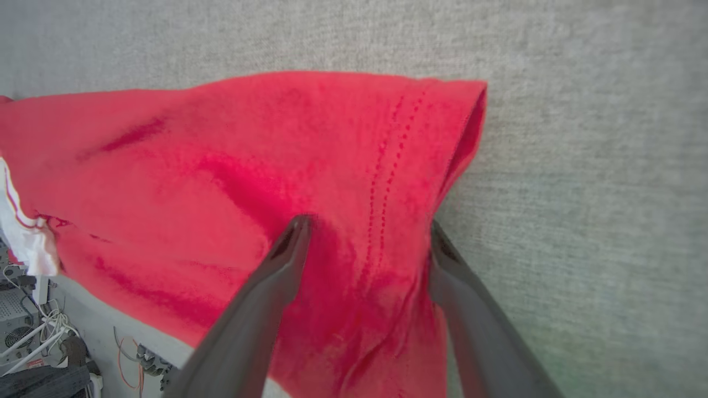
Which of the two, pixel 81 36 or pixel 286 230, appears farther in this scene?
pixel 81 36

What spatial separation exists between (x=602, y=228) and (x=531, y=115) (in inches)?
1.46

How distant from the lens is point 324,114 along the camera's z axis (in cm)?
9.2

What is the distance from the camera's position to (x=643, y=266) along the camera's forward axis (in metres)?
0.071

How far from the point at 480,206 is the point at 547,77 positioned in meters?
0.041

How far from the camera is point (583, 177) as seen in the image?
0.074 metres

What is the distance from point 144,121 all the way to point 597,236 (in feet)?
0.636

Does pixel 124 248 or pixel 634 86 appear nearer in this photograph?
pixel 634 86

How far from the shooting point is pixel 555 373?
85 mm

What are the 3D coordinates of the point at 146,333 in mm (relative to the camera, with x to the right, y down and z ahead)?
(-154, 103, 200)

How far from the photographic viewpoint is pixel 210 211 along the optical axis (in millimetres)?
129

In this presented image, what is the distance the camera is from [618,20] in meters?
0.066

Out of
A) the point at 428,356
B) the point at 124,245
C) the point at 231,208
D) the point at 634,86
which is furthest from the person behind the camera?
the point at 124,245

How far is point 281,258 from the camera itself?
0.274ft

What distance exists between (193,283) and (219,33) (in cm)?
12.7

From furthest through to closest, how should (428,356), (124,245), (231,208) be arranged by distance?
(124,245) > (231,208) > (428,356)

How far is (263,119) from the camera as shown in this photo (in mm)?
106

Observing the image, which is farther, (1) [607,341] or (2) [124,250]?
(2) [124,250]

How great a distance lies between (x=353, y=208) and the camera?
0.317 ft

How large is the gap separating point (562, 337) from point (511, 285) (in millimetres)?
21

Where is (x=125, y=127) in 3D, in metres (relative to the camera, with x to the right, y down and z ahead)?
(-0.123, -0.038, 0.145)

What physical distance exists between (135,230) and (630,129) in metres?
0.221

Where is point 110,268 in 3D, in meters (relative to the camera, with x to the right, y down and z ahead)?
(-0.167, 0.050, 0.184)
